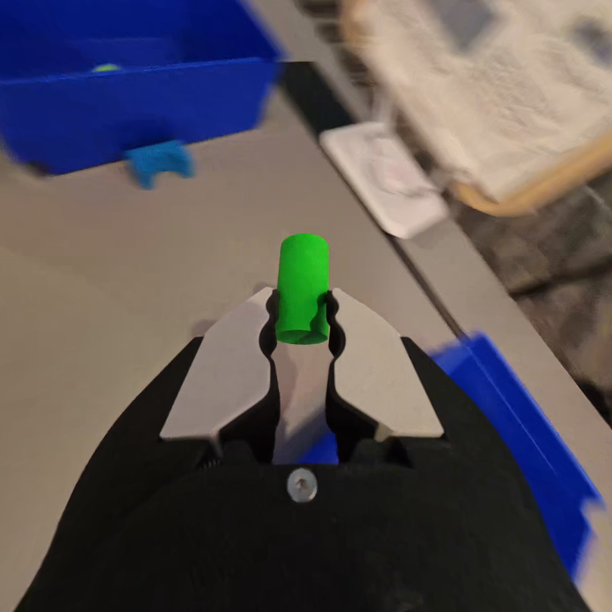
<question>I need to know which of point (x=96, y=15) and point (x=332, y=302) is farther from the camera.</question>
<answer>Point (x=96, y=15).</answer>
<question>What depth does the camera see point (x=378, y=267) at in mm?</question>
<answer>About 393mm.</answer>
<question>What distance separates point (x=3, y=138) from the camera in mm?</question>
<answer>About 218mm.</answer>
